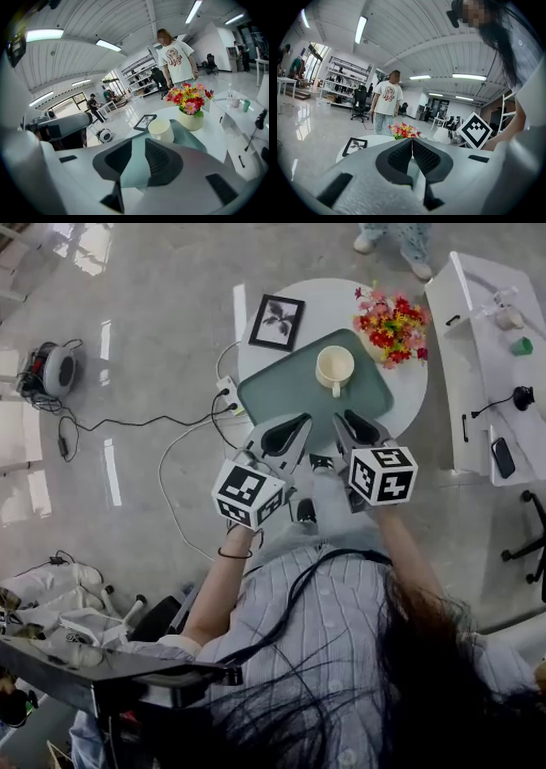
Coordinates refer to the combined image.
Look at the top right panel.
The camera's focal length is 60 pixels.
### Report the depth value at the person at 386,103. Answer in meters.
~1.038 m

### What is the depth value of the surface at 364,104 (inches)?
~66.8 in

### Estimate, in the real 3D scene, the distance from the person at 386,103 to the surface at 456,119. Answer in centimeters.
~350.8 cm

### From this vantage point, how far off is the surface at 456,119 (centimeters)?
~296.6 cm

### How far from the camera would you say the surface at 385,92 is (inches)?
~40.0 in

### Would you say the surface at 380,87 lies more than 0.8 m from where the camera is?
yes

